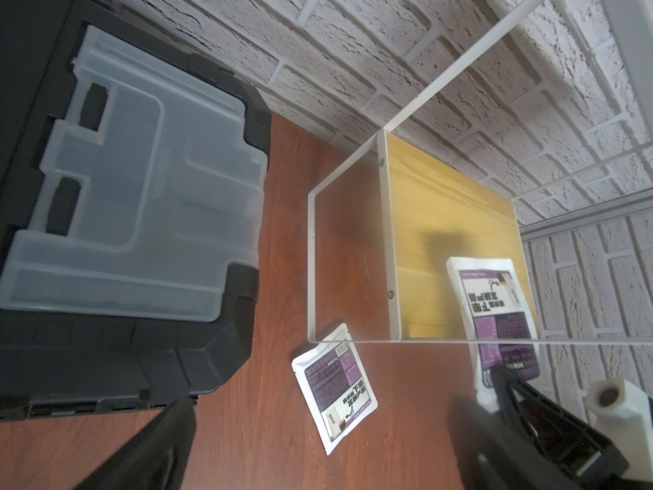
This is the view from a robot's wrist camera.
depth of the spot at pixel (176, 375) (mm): 128
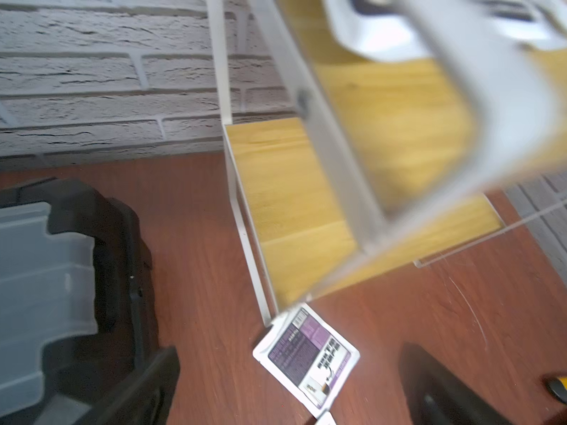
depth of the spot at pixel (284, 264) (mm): 214
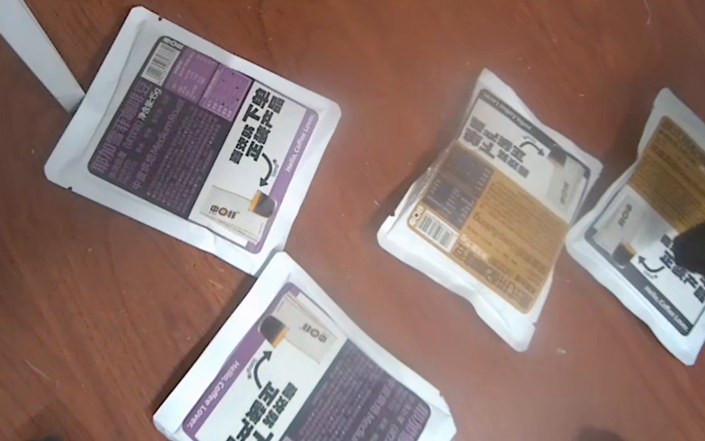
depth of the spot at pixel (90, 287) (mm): 265
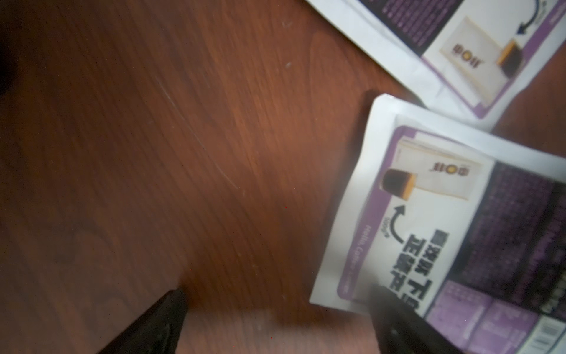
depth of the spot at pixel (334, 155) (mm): 92
